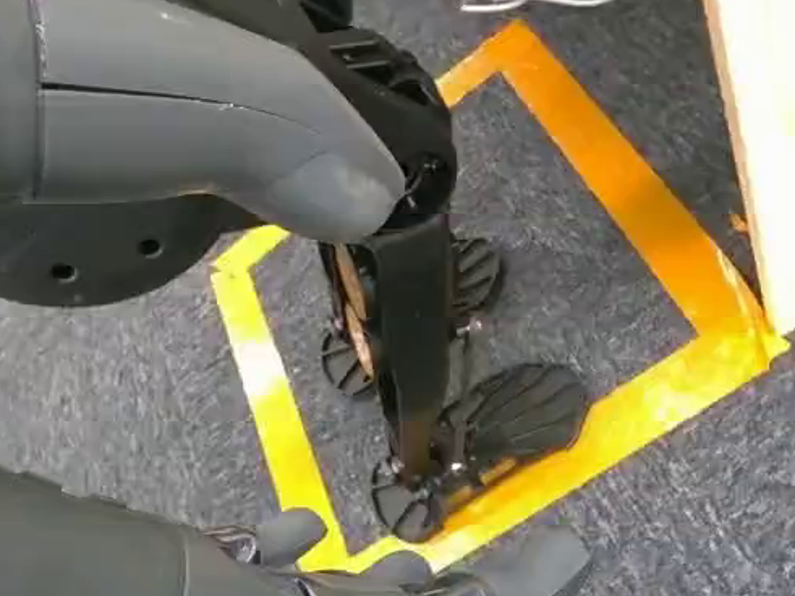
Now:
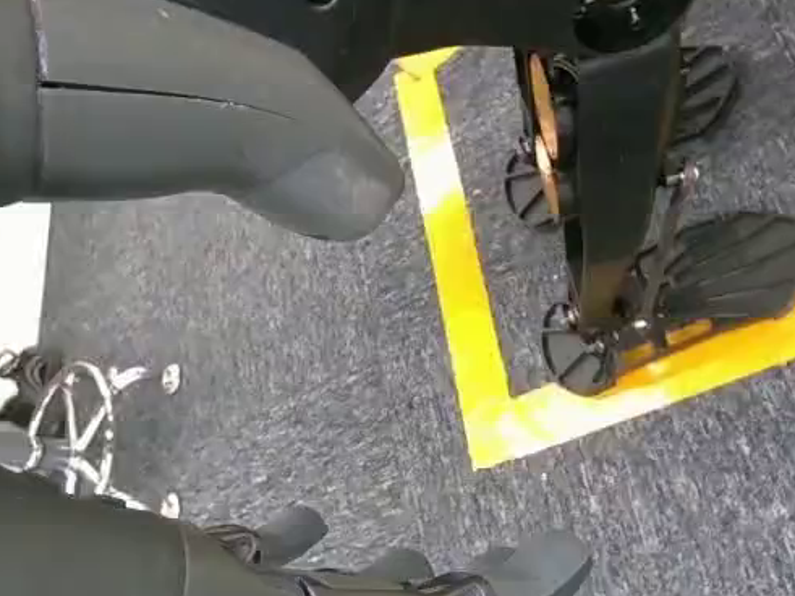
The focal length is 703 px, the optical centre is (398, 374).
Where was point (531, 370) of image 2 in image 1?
[366, 527]
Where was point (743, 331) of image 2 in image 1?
[542, 463]
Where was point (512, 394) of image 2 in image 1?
[349, 552]
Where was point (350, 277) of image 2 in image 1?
[179, 463]
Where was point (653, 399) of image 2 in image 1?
[478, 536]
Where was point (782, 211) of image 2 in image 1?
[555, 361]
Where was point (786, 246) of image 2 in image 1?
[562, 389]
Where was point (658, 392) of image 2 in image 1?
[481, 529]
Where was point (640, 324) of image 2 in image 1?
[456, 467]
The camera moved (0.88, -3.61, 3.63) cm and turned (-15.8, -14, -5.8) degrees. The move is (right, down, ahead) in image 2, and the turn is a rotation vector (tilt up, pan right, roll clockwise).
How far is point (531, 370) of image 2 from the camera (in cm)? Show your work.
Same point in image 1: (366, 527)
Lens distortion: small
Corrected for the turn = (366, 527) rotated by (15.8, 14, 5.8) degrees = (534, 336)
Shift in y = 336 - 370 = -34 px
Pixels from centre = 336 - 374 = -38 px
Depth = (focal length · move down - pixels from centre · move ahead) / shift = (703 · (-3.61) - (-38) · 3.63) / (-34) = (-2537.83 - (-137.94)) / (-34) = -2399.89 / (-34) = 70.6 cm
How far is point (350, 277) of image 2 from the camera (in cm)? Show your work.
Same point in image 1: (179, 463)
Lens distortion: small
Corrected for the turn = (179, 463) rotated by (15.8, 14, 5.8) degrees = (360, 254)
Shift in y = 254 - 277 = -23 px
Pixels from centre = 254 - 374 = -120 px
Depth = (focal length · move down - pixels from centre · move ahead) / shift = (703 · (-3.61) - (-120) · 3.63) / (-23) = (-2537.83 - (-435.6)) / (-23) = -2102.23 / (-23) = 91.4 cm
